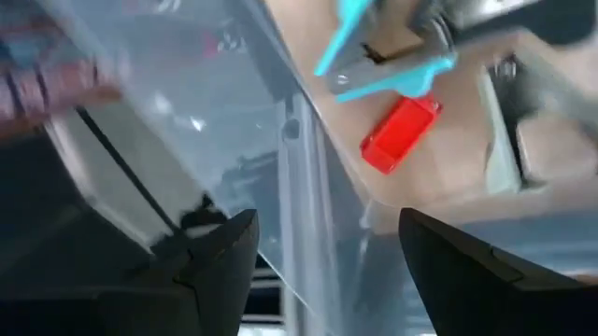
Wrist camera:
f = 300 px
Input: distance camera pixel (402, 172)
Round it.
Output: 0.17 m from the camera.
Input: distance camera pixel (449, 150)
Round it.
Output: 0.15 m from the camera.
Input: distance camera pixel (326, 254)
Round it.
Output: 0.14 m from the camera.
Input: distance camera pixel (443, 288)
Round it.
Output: 0.08 m from the camera.
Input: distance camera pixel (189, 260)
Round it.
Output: 0.07 m from the camera.
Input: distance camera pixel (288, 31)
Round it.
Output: 0.15 m from the camera.
